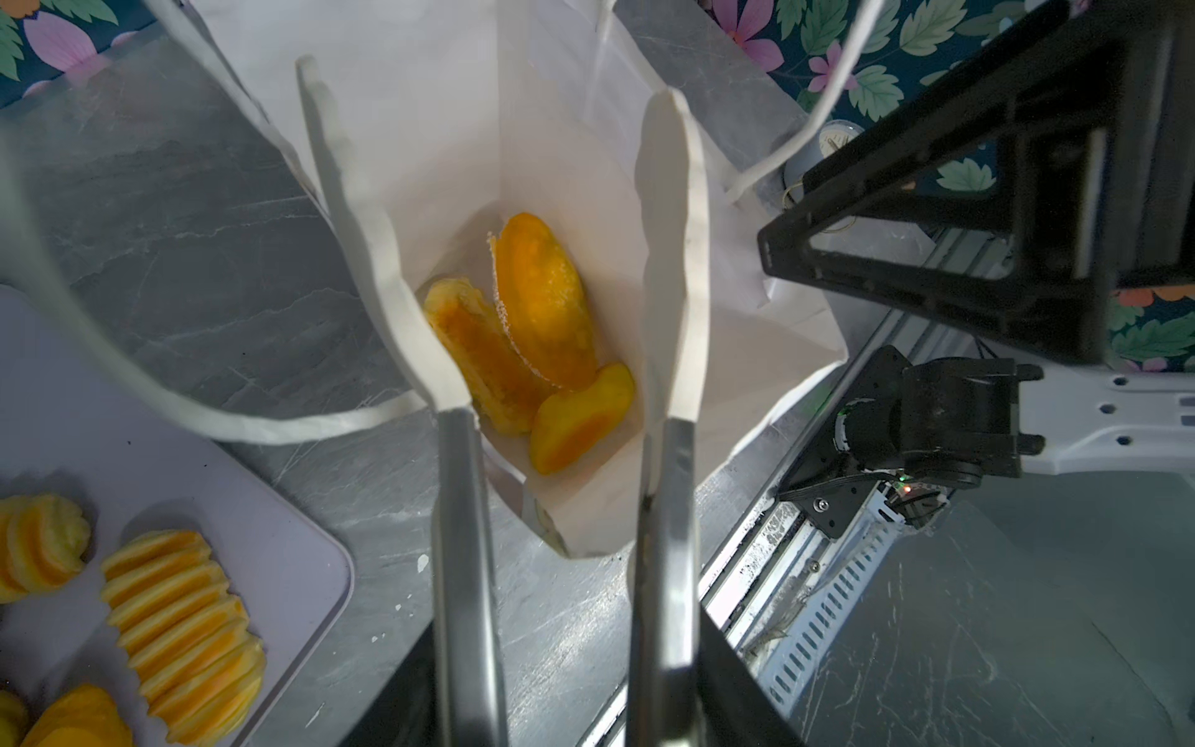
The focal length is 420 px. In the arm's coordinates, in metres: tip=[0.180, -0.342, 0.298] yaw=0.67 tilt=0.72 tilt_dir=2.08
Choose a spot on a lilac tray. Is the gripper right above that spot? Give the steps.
Lilac tray: at (89, 447)
Spot straight below the gripper: (524, 524)
Gap right in the picture ≈ -0.344 m
Gap up in the picture ≈ 0.060 m
Picture right, in the arm's axes = (cos(yaw), sin(yaw)) = (cos(0.67), sin(0.67)) = (0.784, 0.621)
Picture up, in the arm's axes = (-sin(yaw), cos(yaw)) = (-0.621, 0.784)
Move = gap right · picture right + gap up · picture up = -0.344 · (0.784, 0.621) + 0.060 · (-0.621, 0.784) = (-0.307, -0.167) m
New position = tip + move = (0.180, -0.342) + (-0.307, -0.167) = (-0.127, -0.509) m
Distance to move = √((-0.307)² + (-0.167)²) = 0.349 m
Lined up (within 0.02 m)? 0.349 ≥ 0.02, so no
